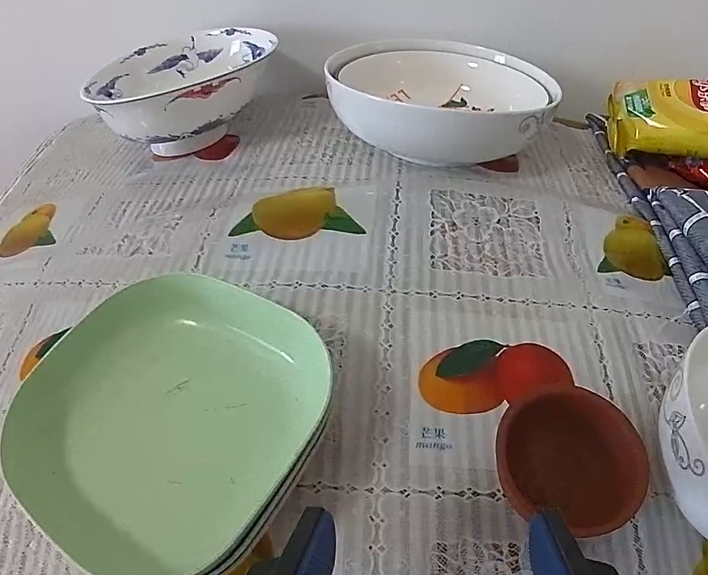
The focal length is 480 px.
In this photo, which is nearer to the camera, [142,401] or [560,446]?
[560,446]

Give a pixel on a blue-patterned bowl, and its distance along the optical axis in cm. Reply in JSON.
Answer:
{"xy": [181, 87], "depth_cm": 32.6}

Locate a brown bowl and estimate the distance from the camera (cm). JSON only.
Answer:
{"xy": [570, 460], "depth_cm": 18.9}

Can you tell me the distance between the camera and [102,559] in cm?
14.6

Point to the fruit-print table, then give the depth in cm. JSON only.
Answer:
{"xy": [480, 260], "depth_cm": 30.1}

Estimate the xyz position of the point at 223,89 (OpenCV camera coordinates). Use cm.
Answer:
(-10.6, -16.0, 35.4)

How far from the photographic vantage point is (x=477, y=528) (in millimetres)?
183

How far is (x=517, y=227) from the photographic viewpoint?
12.70 inches

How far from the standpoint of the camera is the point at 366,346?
9.95 inches

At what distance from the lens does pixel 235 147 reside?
416 millimetres

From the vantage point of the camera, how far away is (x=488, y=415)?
22.3 centimetres

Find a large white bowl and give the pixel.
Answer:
[441,103]

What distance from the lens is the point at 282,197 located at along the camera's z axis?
0.335 meters

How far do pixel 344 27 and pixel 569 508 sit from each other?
0.479 metres

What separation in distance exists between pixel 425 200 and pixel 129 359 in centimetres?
21.5

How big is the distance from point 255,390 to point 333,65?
0.300m

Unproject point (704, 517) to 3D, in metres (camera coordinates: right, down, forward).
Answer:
(0.144, 0.089, 0.144)

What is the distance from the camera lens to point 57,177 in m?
0.410

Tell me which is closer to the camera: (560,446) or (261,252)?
(560,446)

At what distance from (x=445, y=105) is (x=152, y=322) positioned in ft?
1.106

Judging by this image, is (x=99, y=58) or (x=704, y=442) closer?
(x=704, y=442)
